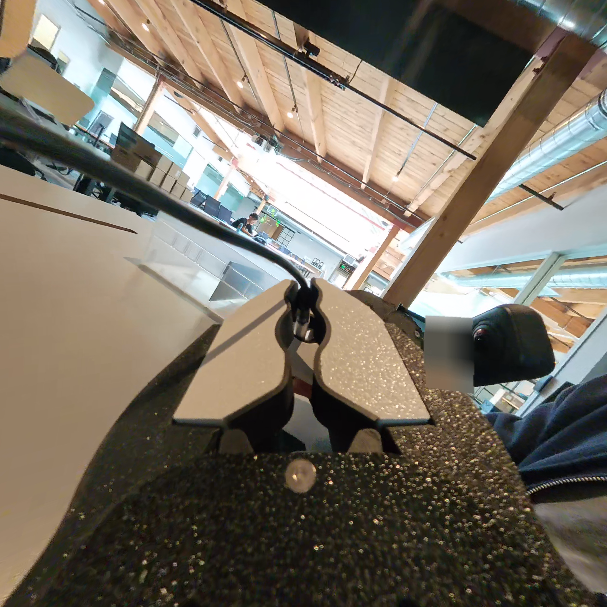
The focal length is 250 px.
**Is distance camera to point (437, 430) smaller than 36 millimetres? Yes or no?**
no

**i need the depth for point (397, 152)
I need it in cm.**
454.7 centimetres

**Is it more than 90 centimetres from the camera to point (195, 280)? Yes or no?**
no

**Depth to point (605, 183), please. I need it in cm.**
253.1 centimetres

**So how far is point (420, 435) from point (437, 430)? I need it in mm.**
5 millimetres

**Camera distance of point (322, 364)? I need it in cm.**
7.7 centimetres

